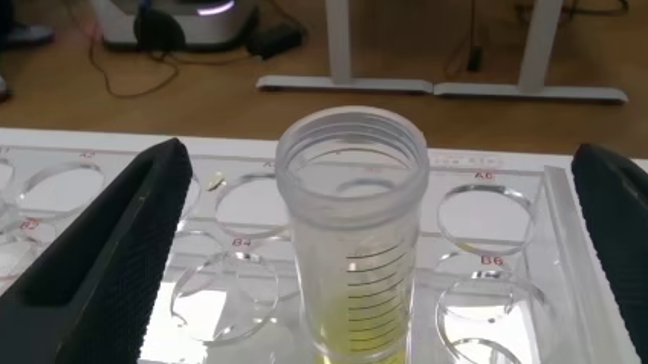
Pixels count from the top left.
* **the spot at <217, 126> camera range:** 1.58 m
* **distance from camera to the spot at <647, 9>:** 1.98 m
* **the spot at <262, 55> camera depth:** 1.88 m
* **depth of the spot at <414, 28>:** 1.99 m
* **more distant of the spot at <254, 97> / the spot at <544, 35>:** The spot at <254, 97>
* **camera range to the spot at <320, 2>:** 2.25 m
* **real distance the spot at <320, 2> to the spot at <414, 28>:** 0.50 m
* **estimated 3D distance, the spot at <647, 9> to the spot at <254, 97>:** 1.66 m
